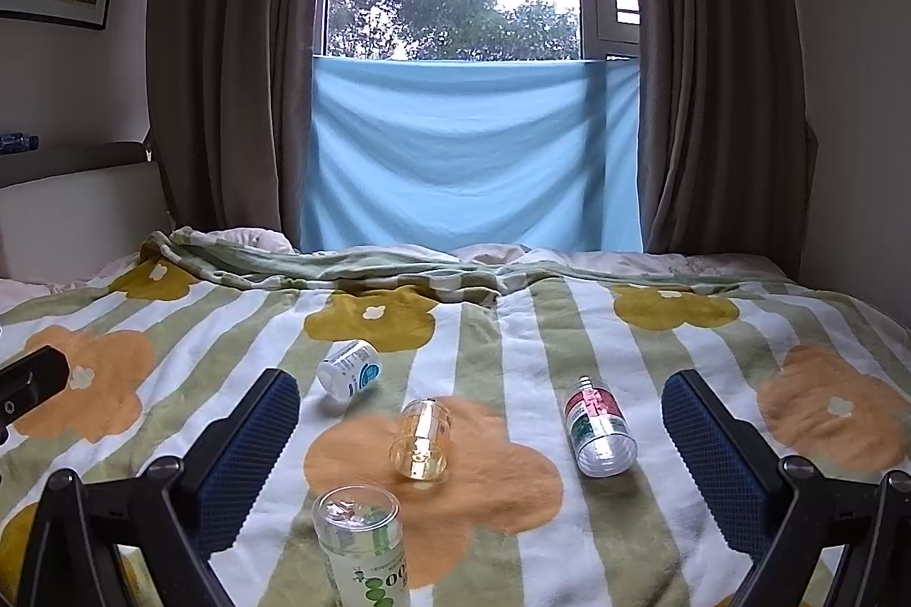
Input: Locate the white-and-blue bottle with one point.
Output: column 350, row 369
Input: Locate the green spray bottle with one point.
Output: I can't answer that: there isn't a green spray bottle in the photo.
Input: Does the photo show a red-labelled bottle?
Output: Yes
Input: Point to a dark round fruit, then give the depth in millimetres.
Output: No dark round fruit in view, so I can't say.
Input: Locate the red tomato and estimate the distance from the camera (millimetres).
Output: No red tomato in view, so I can't say.
